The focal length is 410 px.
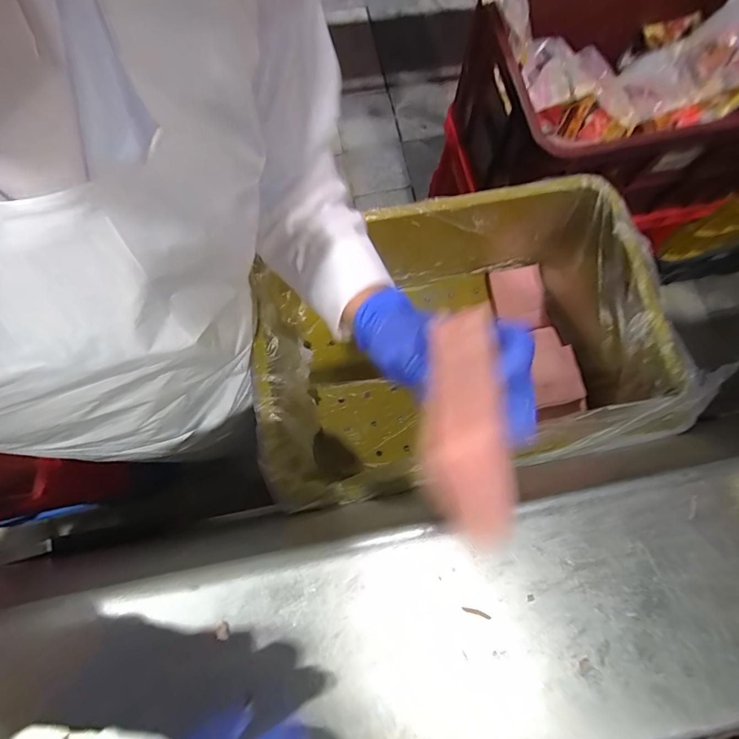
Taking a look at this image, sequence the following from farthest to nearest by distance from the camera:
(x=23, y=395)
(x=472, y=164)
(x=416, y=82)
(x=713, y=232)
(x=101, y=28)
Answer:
(x=416, y=82) → (x=713, y=232) → (x=472, y=164) → (x=23, y=395) → (x=101, y=28)

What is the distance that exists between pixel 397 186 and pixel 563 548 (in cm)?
145.8

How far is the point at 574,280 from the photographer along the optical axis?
0.655m

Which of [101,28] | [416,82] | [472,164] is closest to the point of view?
[101,28]

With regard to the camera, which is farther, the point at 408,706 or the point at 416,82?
the point at 416,82

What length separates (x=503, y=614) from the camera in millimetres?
228

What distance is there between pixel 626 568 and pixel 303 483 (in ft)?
1.119

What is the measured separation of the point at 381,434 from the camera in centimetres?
74.6

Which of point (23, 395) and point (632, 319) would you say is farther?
point (632, 319)

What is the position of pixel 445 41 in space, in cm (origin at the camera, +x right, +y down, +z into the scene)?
(30.2, -130.8, 165.0)

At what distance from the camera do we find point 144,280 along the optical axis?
0.211 meters

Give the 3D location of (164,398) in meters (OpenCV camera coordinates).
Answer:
(-0.165, 0.023, 0.333)

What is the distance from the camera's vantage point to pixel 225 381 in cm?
44.1

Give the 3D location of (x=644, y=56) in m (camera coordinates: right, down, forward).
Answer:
(0.514, -0.587, 0.775)

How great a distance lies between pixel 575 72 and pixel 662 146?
0.195 meters

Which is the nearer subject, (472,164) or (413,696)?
(413,696)

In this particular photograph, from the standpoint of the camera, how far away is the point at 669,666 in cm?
21.8

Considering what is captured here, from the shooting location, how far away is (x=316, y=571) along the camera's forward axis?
245 mm

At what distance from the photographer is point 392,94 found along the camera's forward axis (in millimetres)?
1547

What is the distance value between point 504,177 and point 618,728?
2.295 ft

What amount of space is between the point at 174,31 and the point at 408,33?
192.1cm

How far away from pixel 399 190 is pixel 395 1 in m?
0.862

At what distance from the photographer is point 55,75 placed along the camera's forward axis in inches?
5.99
